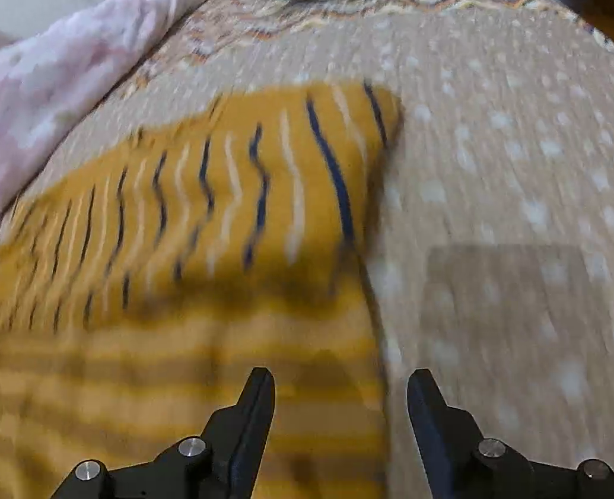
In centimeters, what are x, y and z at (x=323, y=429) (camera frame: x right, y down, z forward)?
(0.6, 7.1, 13.2)

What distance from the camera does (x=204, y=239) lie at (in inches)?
8.37

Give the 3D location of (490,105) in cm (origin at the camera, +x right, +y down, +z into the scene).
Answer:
(13.6, -11.3, 23.6)

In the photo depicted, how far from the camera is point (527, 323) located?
0.139 meters

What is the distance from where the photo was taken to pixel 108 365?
0.628 ft

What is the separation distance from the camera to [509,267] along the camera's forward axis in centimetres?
15.8

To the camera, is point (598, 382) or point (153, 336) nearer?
point (598, 382)

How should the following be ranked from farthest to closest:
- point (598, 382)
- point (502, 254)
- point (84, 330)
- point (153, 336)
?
point (84, 330) > point (153, 336) > point (502, 254) > point (598, 382)

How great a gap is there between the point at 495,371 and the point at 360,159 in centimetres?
13.7

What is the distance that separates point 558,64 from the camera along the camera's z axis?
0.828ft

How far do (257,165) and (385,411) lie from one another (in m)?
0.172

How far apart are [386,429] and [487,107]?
233 millimetres

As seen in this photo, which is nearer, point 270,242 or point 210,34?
point 270,242

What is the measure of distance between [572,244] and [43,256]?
0.430 metres

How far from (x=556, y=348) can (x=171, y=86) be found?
21.59 inches

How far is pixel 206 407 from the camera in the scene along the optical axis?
0.150 metres

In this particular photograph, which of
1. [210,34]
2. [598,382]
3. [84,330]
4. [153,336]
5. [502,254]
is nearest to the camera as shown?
[598,382]

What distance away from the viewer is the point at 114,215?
0.282 m

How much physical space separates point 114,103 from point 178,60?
0.471ft

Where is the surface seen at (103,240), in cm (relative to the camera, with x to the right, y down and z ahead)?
(-16.9, -1.1, 26.8)

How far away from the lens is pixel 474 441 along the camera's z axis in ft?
0.237

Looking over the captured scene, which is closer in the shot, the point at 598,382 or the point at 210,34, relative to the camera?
the point at 598,382

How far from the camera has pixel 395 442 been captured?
129 millimetres
